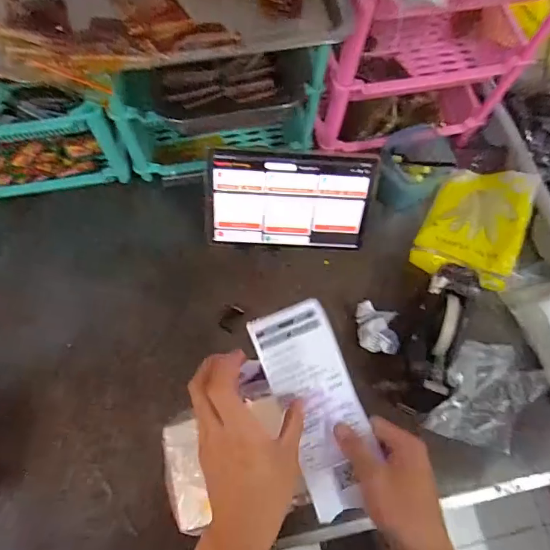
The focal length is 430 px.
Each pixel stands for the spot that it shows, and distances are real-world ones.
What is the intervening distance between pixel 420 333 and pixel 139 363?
0.420 m

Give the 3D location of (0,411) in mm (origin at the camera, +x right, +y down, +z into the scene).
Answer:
(-397, 198, 616)

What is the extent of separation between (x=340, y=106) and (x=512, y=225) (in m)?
0.330

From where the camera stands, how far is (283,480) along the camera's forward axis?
0.370m

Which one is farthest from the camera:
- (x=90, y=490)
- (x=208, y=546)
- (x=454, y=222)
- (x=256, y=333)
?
(x=454, y=222)

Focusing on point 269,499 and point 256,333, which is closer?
point 269,499

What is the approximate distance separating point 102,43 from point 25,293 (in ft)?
1.503

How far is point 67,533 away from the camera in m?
0.550

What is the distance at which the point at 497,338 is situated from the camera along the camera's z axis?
69.1 cm

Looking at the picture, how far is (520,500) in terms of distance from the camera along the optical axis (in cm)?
130.6

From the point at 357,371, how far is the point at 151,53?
1.623ft

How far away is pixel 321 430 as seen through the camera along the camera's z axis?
0.422 metres

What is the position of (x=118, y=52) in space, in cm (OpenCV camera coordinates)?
(-14.3, -20.3, 39.0)

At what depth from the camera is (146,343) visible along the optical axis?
665 mm

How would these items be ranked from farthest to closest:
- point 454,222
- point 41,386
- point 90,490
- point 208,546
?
point 454,222
point 41,386
point 90,490
point 208,546

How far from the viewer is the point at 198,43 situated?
0.404 metres

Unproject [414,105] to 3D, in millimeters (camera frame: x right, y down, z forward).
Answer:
(247, -300, 756)

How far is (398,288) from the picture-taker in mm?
676

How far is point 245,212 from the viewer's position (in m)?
0.667

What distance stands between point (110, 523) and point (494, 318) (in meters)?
0.638

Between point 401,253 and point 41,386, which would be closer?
point 41,386

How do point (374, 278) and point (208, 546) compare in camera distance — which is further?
point (374, 278)

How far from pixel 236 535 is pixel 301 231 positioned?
45.3 cm
